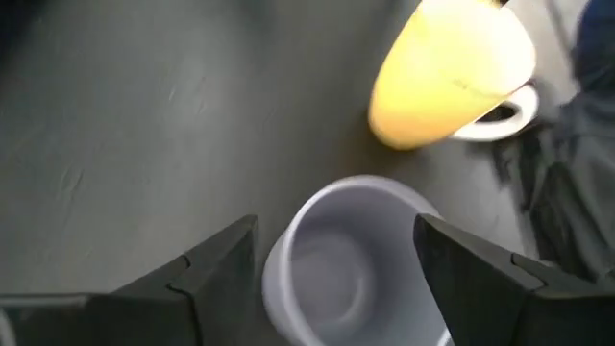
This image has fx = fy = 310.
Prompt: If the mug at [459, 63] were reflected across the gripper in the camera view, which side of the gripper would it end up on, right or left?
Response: left

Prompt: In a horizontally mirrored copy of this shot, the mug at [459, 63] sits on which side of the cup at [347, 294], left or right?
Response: left

